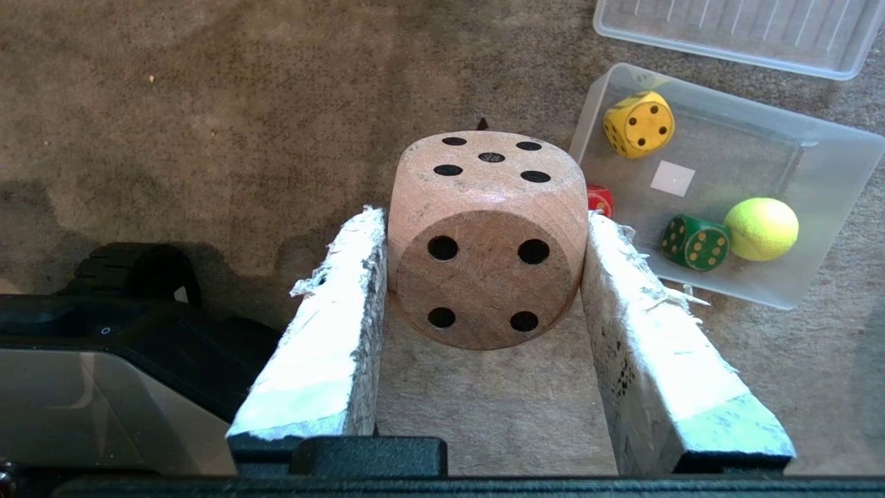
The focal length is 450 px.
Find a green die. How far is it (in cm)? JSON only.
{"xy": [695, 243], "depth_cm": 45.4}
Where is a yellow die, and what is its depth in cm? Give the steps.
Location: (640, 124)
Opposite edges: (626, 98), (652, 152)
Size in the image = √((652 − 626)² + (152 − 98)²) = 60 px
Actual size ≈ 5.6 cm
Depth = focal length × actual size / size in the image = 450 × 5.6 / 60 = 42.0 cm
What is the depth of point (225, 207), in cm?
50.4
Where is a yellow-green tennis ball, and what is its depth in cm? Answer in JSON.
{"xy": [761, 228], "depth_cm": 44.3}
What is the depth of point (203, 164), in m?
0.49
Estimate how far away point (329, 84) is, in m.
0.46
